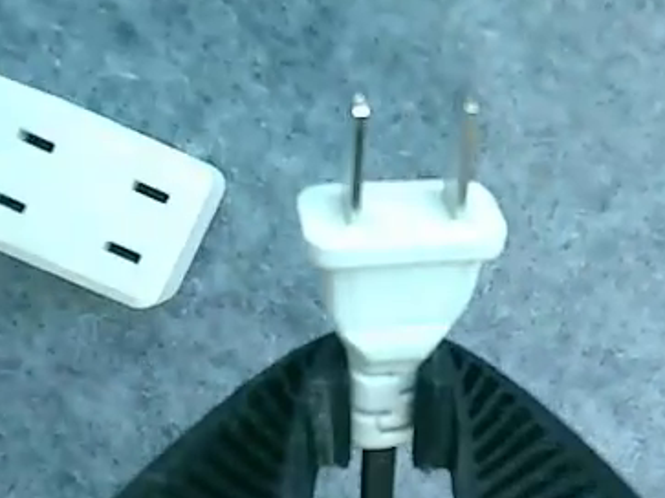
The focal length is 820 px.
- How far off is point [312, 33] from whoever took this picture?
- About 16.2 centimeters.
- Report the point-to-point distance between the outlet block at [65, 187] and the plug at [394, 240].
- The distance is about 7.6 centimeters.
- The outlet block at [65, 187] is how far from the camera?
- It's about 15.5 centimeters away.
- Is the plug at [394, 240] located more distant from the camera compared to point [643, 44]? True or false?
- false
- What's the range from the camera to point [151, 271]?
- Roughly 15.7 centimeters from the viewpoint.
